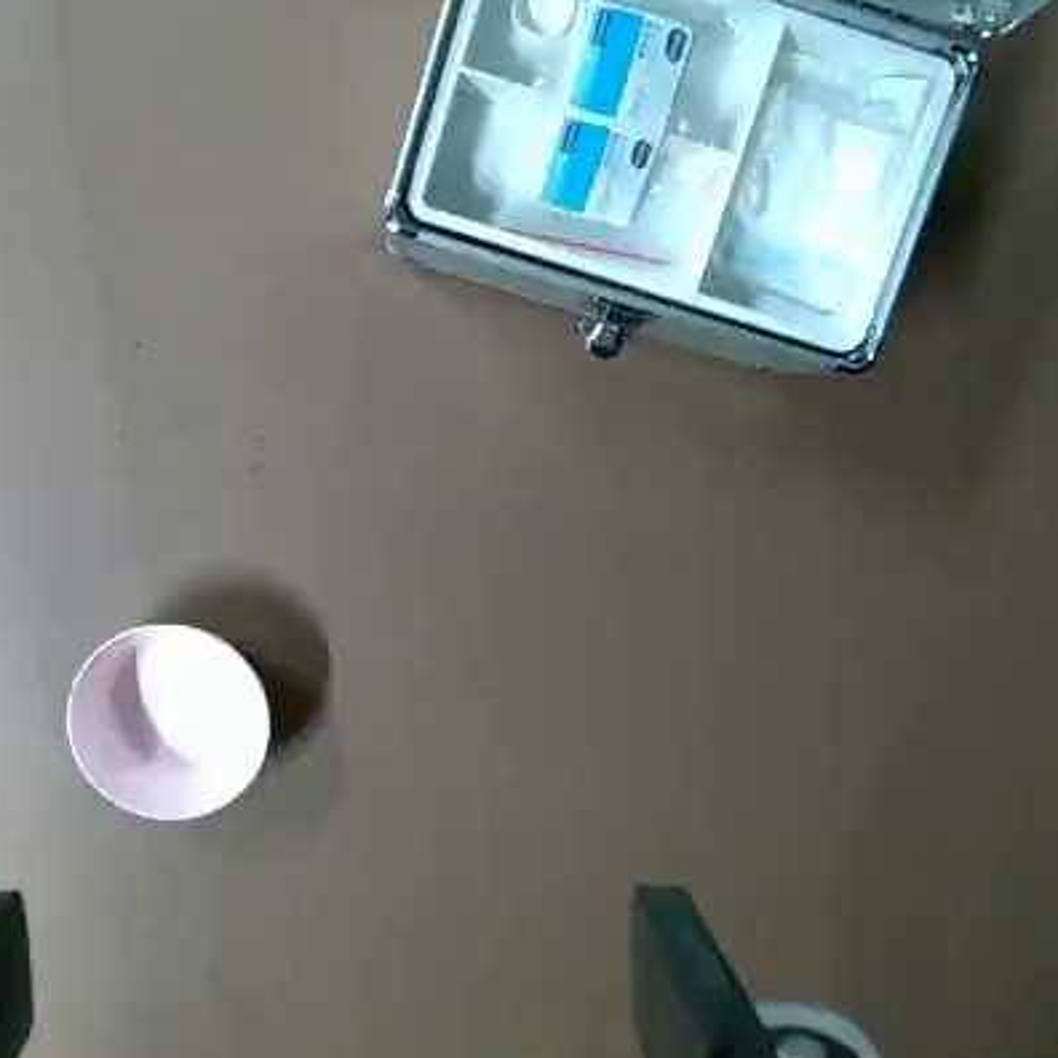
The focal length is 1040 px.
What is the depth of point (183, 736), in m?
0.655
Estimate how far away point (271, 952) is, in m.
0.679
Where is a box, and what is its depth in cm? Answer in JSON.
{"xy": [840, 12], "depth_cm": 48.8}
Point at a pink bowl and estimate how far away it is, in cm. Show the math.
Location: (164, 706)
Endpoints: (168, 626), (168, 818)
Size in pixels = 818 - 626 = 192 px
Real size ~ 11.6 cm
Distance = focal length * real size / size in pixels = 1040 * 11.6 / 192 = 62.8 cm
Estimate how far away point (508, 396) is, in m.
0.623
